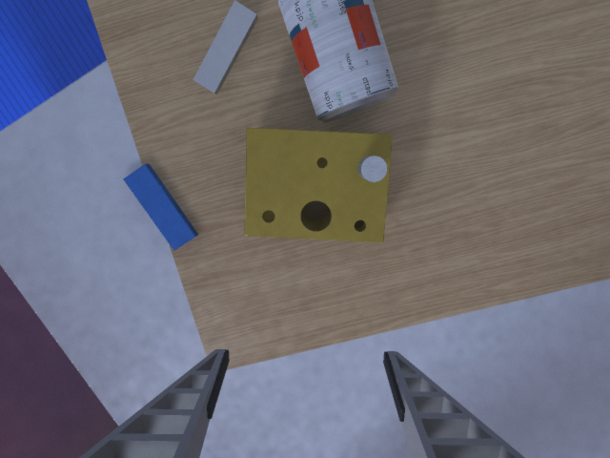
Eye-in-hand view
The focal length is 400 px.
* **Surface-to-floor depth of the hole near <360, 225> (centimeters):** 1.8
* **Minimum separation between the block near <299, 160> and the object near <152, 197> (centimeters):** 5.9
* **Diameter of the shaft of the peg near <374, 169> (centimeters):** 2.0
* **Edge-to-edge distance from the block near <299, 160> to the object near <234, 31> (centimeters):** 5.2
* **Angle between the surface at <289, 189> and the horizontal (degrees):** 0
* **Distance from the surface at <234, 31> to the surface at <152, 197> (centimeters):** 17.5
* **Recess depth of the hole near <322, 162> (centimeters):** 0.8
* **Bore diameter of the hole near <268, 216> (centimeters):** 1.1
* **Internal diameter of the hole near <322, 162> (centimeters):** 0.9
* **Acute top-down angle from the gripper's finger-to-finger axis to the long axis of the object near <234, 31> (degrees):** 59
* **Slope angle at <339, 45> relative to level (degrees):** 6
